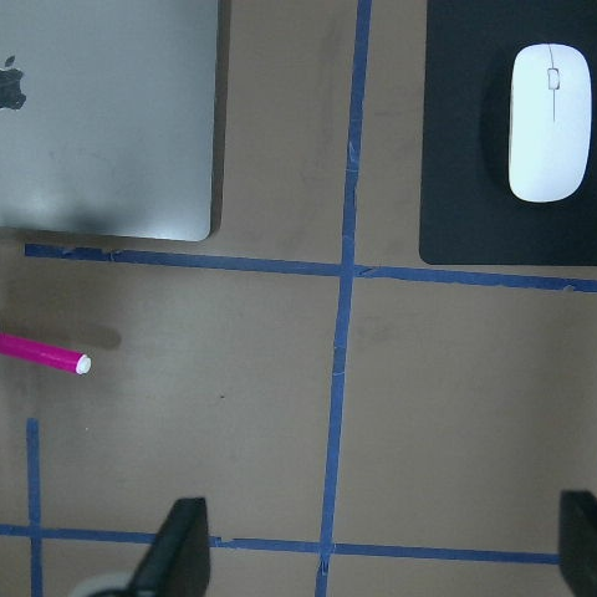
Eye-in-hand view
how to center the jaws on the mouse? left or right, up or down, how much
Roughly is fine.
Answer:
right 6 in, up 8 in
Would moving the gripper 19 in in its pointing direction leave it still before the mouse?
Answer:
nope
